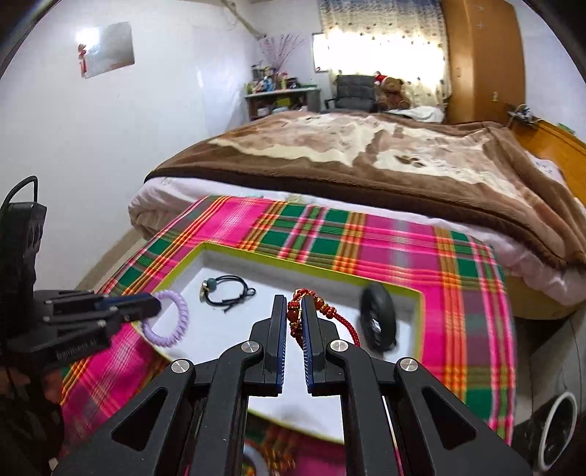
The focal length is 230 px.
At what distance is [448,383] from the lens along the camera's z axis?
0.466 feet

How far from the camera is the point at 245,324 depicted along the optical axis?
0.224 metres

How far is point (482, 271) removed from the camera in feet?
0.748

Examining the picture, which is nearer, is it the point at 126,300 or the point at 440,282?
the point at 126,300

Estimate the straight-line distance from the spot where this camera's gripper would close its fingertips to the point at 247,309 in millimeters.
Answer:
125

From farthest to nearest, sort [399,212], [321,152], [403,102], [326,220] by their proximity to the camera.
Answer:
[403,102] > [321,152] > [399,212] > [326,220]

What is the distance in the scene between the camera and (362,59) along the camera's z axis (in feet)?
5.635

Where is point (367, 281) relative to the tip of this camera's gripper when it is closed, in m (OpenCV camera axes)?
(0.075, -0.001, 0.086)

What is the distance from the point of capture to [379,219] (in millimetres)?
341

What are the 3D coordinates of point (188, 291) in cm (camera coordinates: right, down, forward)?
(-13.2, 5.8, 26.7)

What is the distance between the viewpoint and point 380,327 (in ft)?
0.527

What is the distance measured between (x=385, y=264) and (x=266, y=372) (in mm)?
245

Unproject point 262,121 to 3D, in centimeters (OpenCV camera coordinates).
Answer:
(-17.4, -73.9, 119.0)

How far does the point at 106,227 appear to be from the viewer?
1.050 metres

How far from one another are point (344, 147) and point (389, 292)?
0.762 m

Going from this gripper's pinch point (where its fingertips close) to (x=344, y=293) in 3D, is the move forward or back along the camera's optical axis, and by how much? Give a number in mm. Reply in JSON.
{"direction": "forward", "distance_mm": 104}

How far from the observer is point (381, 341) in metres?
0.161

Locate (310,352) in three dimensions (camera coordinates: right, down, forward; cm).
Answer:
(0.7, 3.6, 7.0)

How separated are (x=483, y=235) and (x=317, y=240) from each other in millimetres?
371

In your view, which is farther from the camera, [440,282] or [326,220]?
[326,220]

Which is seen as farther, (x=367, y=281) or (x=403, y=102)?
(x=403, y=102)

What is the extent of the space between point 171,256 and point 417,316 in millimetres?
348

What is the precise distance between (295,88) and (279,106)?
0.897 feet

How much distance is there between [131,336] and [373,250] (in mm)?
336

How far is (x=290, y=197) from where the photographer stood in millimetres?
512

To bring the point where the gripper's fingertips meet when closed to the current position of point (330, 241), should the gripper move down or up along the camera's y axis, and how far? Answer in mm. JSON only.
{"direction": "up", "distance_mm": 43}

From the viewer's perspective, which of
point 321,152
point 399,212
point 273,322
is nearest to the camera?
point 273,322
